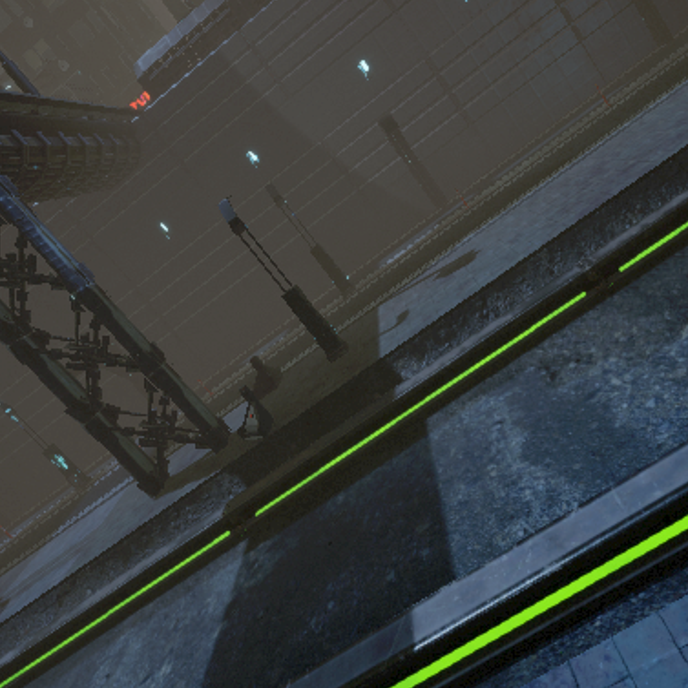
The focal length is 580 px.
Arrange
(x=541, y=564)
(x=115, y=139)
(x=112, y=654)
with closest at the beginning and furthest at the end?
(x=541, y=564) < (x=112, y=654) < (x=115, y=139)

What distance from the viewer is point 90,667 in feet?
46.8

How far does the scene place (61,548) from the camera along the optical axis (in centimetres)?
2105

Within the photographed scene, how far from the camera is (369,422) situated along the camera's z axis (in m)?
13.2

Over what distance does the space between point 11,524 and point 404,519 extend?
31.4 m

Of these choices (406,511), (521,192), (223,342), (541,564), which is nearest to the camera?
(541,564)

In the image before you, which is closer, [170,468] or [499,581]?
[499,581]

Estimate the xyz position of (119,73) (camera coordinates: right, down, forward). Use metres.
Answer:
(-14.34, -17.43, 36.96)

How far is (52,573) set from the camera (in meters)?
19.0

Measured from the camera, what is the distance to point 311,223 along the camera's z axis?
2845cm

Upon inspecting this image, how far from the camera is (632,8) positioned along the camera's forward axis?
24.5m

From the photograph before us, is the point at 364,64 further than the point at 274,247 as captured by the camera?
No

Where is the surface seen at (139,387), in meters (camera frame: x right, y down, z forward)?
(-10.47, 2.13, 30.81)

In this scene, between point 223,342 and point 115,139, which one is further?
point 223,342

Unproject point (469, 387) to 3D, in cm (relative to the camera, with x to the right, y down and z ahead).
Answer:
(279, 92, 1281)

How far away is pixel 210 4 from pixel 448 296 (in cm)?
1994

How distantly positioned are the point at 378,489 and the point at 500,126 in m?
20.7

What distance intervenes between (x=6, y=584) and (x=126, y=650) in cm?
1118

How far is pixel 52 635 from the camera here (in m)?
15.6

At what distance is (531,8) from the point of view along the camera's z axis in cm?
2454

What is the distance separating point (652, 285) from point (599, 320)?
1191mm

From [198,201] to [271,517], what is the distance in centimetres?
1882

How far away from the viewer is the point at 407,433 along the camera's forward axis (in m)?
13.0
